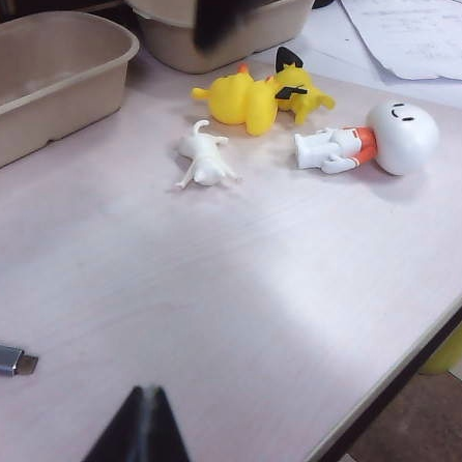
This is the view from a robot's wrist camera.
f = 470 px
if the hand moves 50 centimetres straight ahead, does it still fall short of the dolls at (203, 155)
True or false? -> false
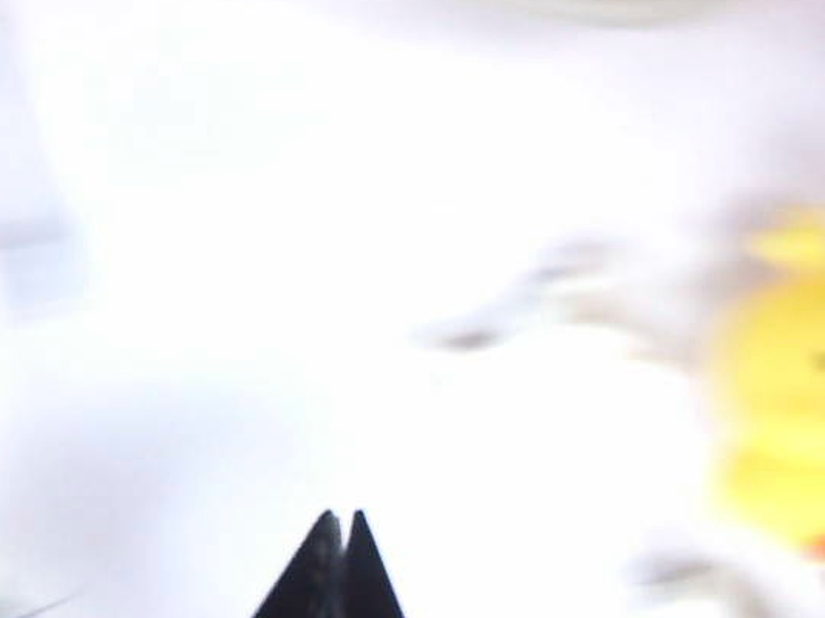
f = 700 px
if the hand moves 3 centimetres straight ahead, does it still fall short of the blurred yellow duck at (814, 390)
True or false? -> true
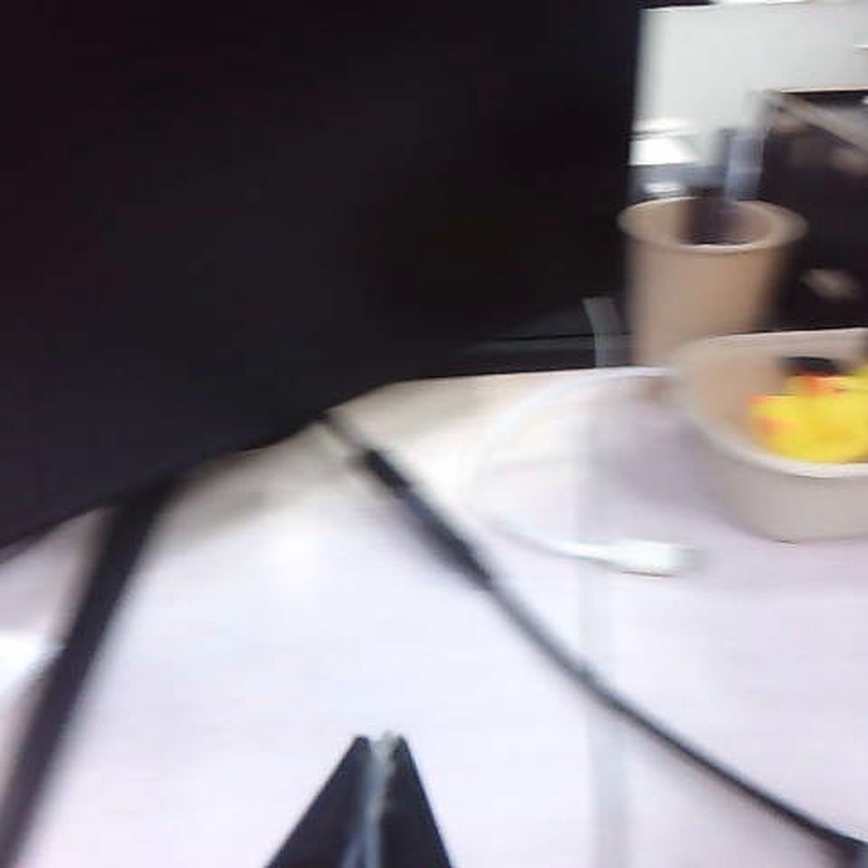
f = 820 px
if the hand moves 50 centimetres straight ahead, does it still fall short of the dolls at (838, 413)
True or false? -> false
